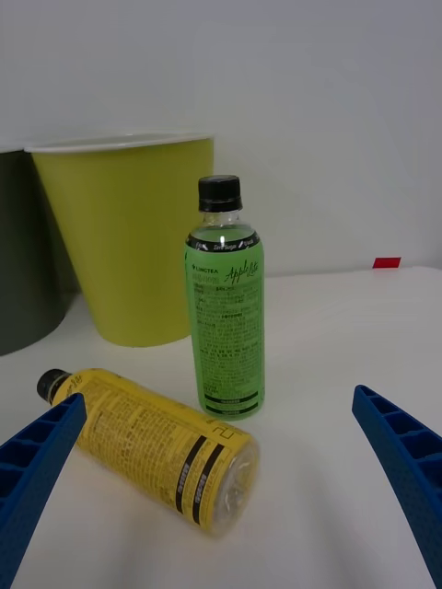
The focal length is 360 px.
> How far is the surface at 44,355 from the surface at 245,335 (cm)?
Around 27.7 cm
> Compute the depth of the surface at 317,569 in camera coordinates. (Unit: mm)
Around 216 mm
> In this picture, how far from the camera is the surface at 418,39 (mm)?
Around 445 mm
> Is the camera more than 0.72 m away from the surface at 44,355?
No
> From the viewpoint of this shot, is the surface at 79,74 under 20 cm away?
No
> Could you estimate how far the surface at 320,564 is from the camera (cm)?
Around 21.9 cm
